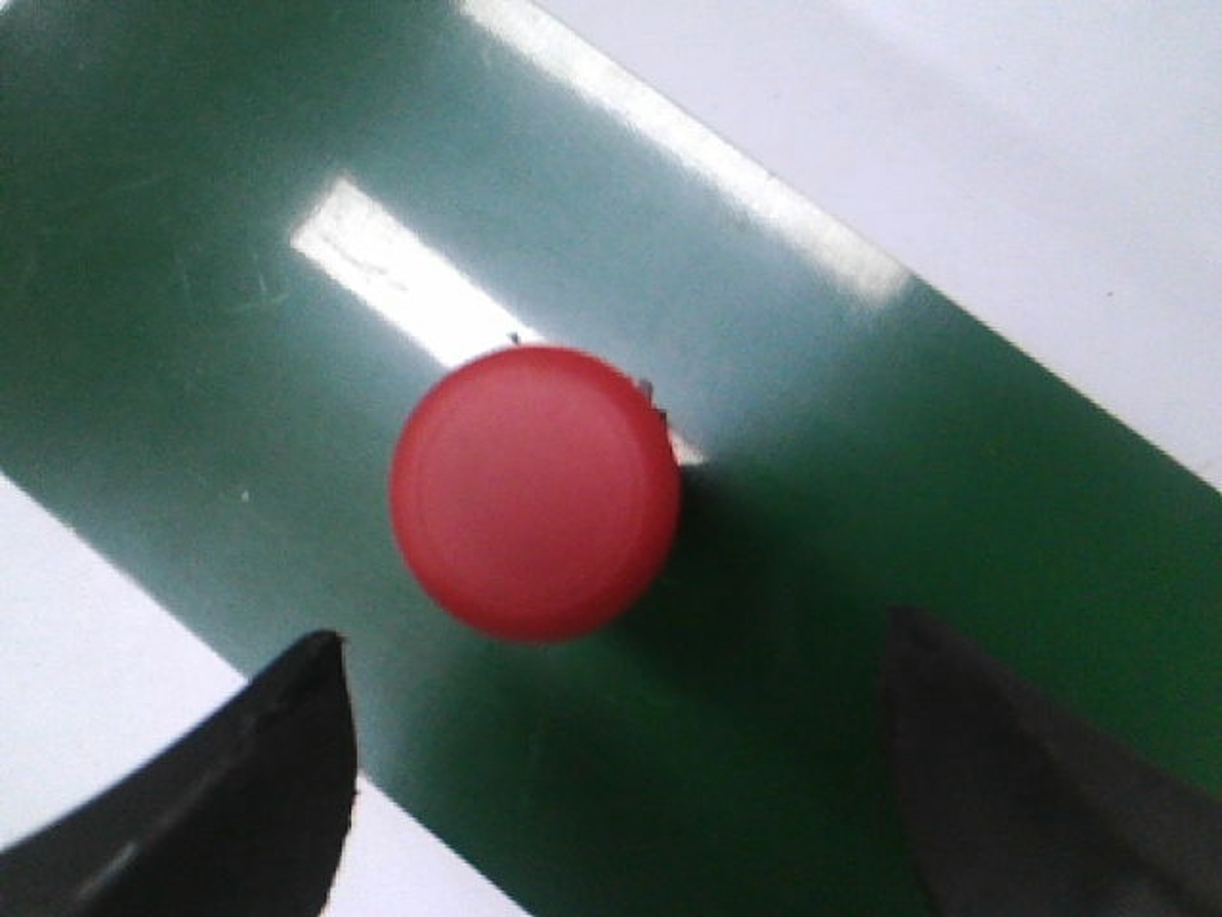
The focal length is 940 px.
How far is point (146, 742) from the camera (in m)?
0.27
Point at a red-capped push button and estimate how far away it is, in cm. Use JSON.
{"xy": [531, 472], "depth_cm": 11.1}
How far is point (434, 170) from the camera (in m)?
0.20
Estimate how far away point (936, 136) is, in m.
0.26
